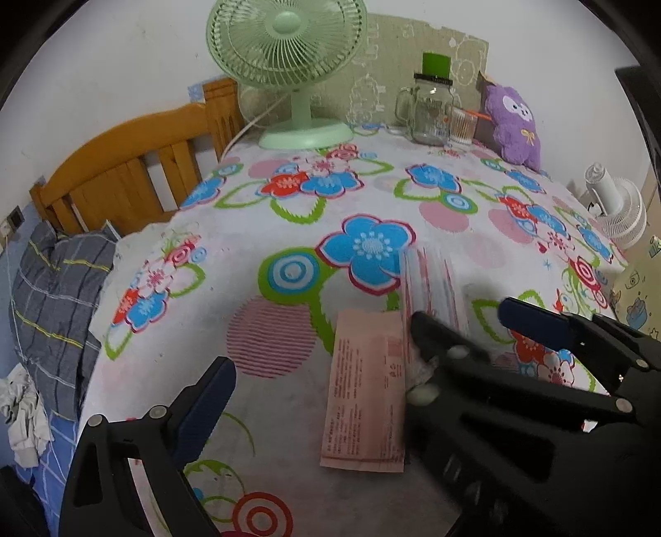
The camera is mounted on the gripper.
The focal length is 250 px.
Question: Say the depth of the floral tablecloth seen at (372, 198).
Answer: 24.9 centimetres

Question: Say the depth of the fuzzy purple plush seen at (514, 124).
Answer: 34.3 centimetres

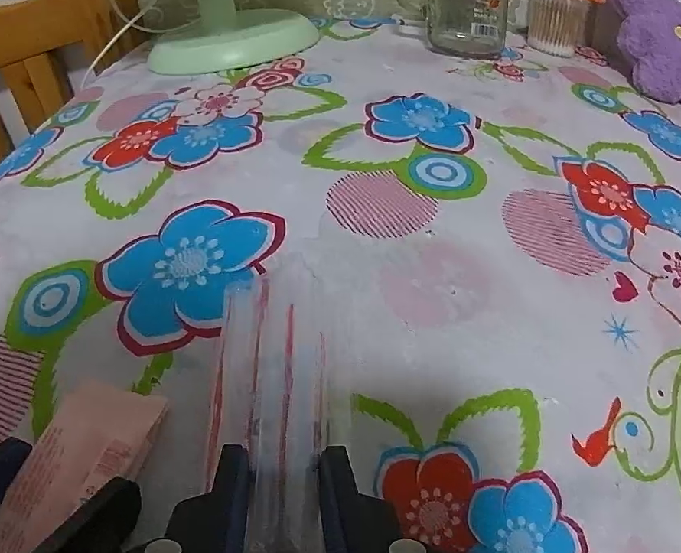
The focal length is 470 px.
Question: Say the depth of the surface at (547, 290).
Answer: 18.3 centimetres

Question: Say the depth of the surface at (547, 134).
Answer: 28.2 centimetres

